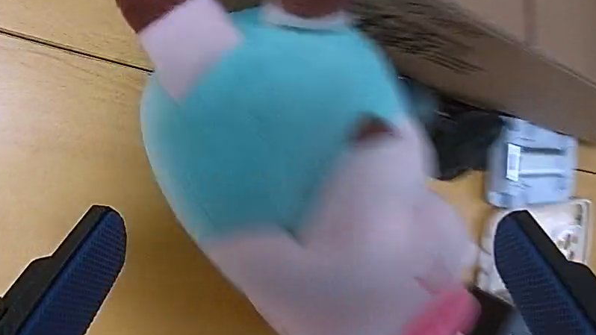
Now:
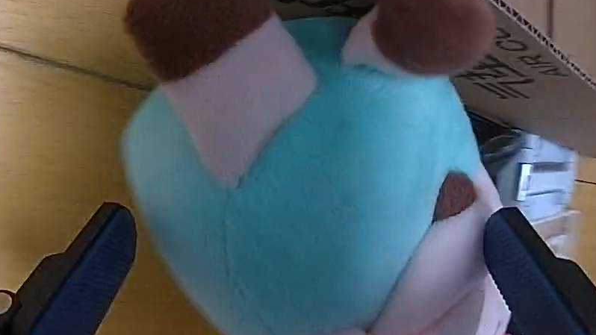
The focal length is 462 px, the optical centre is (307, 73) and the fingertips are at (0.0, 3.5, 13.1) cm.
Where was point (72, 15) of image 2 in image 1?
[108, 22]
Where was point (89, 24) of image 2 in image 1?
[120, 29]
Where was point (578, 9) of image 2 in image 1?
[564, 7]
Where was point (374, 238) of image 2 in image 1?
[284, 150]
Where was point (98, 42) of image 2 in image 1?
[127, 41]
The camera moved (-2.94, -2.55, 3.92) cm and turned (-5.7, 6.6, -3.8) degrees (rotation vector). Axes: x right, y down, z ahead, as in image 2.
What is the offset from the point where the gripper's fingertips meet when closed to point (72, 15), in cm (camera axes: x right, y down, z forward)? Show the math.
In image 1: (108, 22)
Lens distortion: large, but it mostly cancels out here
Without the rotation = (108, 22) rotated by (5.7, -6.6, 3.8) degrees = (43, -46)
Parallax in y = -46 - 15 = -61 px
Pixels from centre = -46 - 73 = -119 px
Depth = (focal length * move down - pixels from centre * move ahead) / parallax = (462 * (-2.55) - (-119) * 3.92) / (-61) = (-1178.1 - (-466.48)) / (-61) = -711.62 / (-61) = 11.7 cm
Right of the camera ≈ -6.6 cm
Down from the camera ≈ -1.6 cm
From the fingertips = (right, down, depth) - fingertips = (-6.6, -1.6, 11.7) - (0.0, 3.5, 13.1) = (-6.6, -5.1, -1.4) cm
Between the fingers? no
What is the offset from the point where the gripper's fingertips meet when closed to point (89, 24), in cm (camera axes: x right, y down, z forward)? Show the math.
In image 1: (120, 29)
Lens distortion: large, but it mostly cancels out here
Without the rotation = (120, 29) rotated by (5.7, -6.6, 3.8) degrees = (56, -37)
Parallax in y = -37 - 24 = -61 px
Pixels from centre = -37 - 73 = -110 px
Depth = (focal length * move down - pixels from centre * move ahead) / parallax = (462 * (-2.55) - (-110) * 3.92) / (-61) = (-1178.1 - (-431.2)) / (-61) = -746.9 / (-61) = 12.2 cm
Right of the camera ≈ -6.2 cm
Down from the camera ≈ -1.4 cm
From the fingertips = (right, down, depth) - fingertips = (-6.2, -1.4, 12.2) - (0.0, 3.5, 13.1) = (-6.2, -4.9, -0.9) cm
Between the fingers? no
